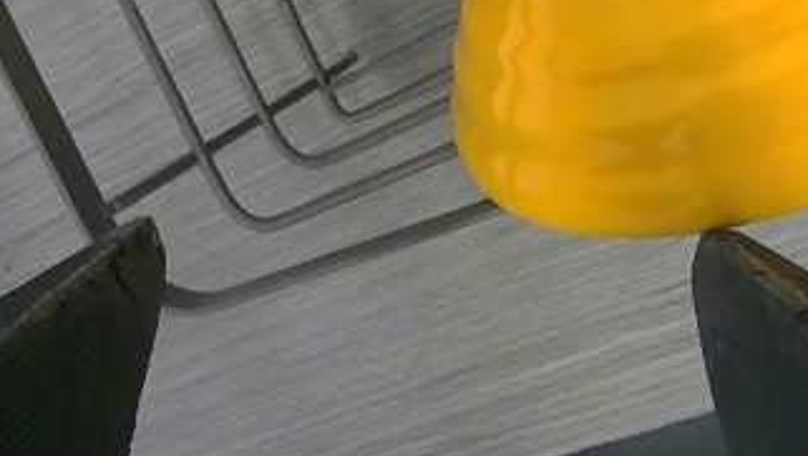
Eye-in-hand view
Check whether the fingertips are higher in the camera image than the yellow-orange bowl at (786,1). No.
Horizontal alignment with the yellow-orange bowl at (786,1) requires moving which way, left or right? Right.
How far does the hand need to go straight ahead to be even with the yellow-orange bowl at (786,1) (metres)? 0.020 metres.
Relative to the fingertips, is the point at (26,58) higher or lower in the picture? Higher.
